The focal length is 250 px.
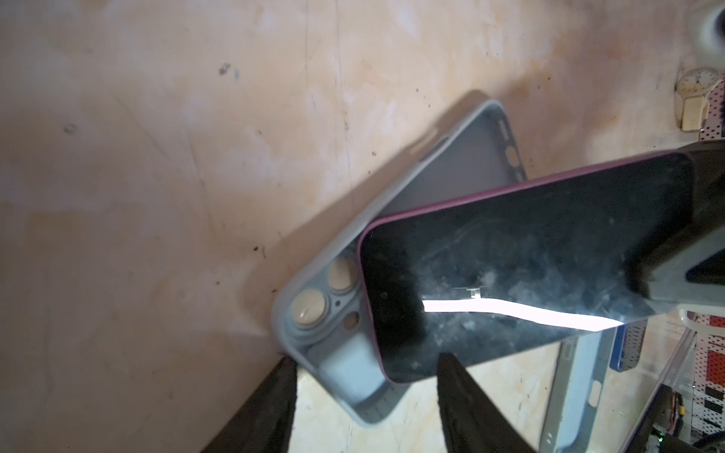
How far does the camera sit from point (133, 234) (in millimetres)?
72

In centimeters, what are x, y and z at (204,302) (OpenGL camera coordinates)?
(-5.3, -2.4, -8.2)

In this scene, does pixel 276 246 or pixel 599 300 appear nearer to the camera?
pixel 276 246

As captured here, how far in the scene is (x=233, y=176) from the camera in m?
0.083

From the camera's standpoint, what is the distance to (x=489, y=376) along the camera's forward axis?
16.5cm

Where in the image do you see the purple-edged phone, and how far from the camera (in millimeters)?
(510, 275), 104 millimeters

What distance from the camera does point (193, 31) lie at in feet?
0.247

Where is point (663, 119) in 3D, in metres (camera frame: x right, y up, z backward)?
(0.347, 0.115, -0.299)

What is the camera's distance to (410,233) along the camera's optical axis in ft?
0.313

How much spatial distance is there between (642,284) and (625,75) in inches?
9.03

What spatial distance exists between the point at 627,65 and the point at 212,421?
38.1cm

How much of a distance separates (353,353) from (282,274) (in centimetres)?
4.7

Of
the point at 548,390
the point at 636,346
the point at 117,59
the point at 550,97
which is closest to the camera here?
the point at 117,59

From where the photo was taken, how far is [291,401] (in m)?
0.088

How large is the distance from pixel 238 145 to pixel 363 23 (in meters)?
0.067

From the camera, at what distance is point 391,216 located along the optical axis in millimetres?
95

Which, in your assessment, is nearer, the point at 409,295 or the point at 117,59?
the point at 117,59

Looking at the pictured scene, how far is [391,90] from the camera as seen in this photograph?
111mm

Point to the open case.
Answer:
[443,184]
